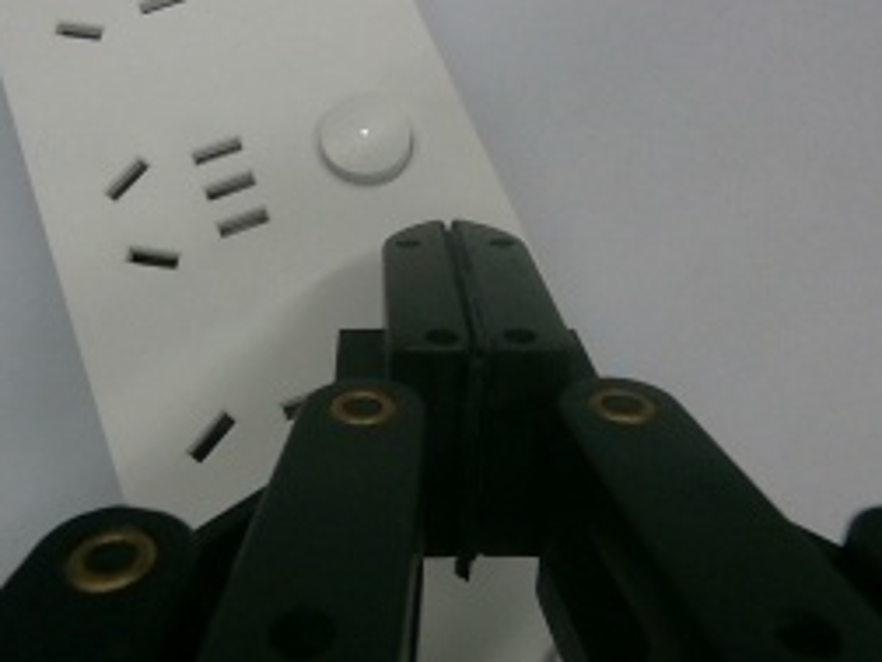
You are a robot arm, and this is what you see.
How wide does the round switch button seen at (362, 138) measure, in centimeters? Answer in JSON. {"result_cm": 1.5}
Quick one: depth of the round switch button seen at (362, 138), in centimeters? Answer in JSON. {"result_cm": 11.7}
